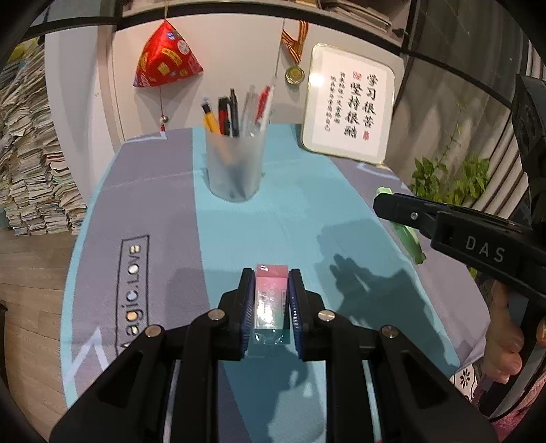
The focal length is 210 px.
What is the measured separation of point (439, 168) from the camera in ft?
1.60

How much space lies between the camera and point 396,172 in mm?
860

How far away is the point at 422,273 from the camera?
23.0 cm

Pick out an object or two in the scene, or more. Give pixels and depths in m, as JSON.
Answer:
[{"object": "tabletop", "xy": [164, 204], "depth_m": 0.254}]

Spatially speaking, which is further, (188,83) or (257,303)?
(188,83)

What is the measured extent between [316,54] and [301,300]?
1.447 ft

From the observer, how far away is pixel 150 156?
1.074ft

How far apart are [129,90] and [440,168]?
1.00 meters

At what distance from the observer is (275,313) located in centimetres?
10.7

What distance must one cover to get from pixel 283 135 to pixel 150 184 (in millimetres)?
298

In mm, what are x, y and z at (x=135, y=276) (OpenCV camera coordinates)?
(-147, 58, 181)

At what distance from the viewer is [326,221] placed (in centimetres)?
27.3

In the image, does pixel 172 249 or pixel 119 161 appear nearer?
pixel 172 249

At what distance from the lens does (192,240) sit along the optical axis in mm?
225

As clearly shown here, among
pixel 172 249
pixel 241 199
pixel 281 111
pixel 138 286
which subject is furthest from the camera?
pixel 281 111

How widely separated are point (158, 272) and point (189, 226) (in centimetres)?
7.0

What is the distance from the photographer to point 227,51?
450mm

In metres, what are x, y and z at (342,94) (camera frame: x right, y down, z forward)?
(0.137, -0.258, 0.349)
